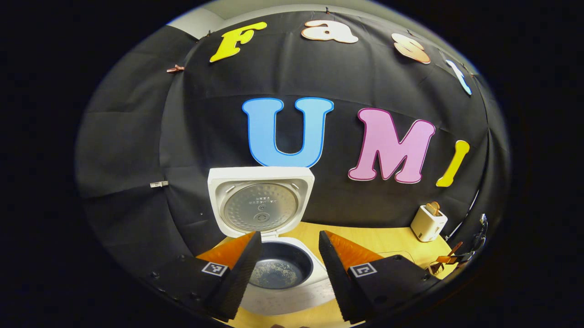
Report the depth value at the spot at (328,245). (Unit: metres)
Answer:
Around 0.108 metres.
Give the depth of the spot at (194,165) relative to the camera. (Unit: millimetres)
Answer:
Roughly 651 millimetres from the viewpoint.
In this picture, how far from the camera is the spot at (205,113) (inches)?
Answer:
I'd estimate 21.6 inches.
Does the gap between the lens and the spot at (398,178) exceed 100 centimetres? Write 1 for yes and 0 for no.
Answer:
0
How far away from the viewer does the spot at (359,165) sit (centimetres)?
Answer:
It's 49.6 centimetres away.
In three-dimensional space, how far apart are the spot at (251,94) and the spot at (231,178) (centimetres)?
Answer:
They're about 40.7 centimetres apart.
